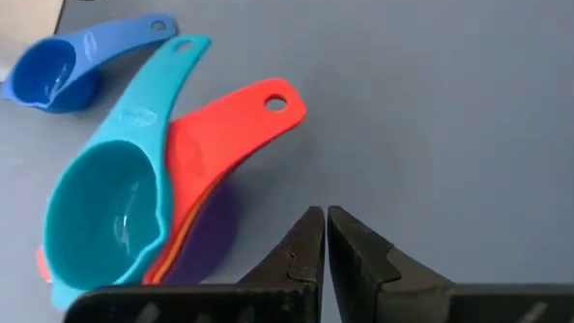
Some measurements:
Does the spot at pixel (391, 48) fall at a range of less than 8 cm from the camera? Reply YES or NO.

NO

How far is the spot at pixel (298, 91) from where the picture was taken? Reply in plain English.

Depth: 19.2 cm.

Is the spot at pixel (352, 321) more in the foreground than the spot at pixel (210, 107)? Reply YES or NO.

YES

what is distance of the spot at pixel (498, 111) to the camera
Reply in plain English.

Close to 15.0 cm.

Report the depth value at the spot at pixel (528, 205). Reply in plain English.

Around 13.6 cm.

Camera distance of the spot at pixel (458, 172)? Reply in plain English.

It's about 15.0 cm away.

